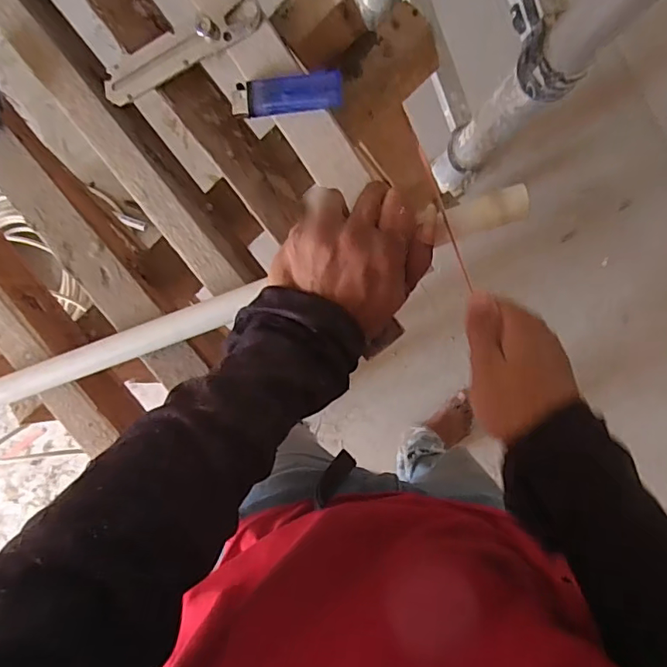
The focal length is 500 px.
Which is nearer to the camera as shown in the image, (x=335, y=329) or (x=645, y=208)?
(x=335, y=329)

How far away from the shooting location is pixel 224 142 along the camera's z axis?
42.2 cm

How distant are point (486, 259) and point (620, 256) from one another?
319 millimetres

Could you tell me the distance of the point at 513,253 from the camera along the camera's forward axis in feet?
3.769

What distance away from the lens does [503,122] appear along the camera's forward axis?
0.778 meters

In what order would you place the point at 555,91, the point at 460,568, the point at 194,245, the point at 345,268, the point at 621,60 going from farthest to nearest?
the point at 621,60 → the point at 555,91 → the point at 194,245 → the point at 345,268 → the point at 460,568

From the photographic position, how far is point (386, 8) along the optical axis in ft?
3.532

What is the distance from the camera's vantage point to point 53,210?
16.90 inches

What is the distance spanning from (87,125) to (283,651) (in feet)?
1.341

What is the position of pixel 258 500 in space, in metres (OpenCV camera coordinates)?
(-0.075, 0.169, 0.499)

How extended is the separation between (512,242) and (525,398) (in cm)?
93.3

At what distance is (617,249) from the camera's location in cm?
115.3

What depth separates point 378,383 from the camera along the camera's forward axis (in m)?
1.234

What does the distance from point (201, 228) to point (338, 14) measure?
19.4 centimetres

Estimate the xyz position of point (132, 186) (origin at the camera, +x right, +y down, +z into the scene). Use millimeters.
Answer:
(-156, -112, 420)

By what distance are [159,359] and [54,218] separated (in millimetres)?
138

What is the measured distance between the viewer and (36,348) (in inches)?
17.76

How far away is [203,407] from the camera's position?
0.295 metres

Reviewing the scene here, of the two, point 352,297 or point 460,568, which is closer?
point 460,568

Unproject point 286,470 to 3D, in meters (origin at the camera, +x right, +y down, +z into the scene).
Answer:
(-0.049, 0.145, 0.523)

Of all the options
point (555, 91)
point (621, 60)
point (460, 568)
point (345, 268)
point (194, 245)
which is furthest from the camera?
point (621, 60)

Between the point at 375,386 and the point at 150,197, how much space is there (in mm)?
885

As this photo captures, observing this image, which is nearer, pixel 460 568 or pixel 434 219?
pixel 460 568
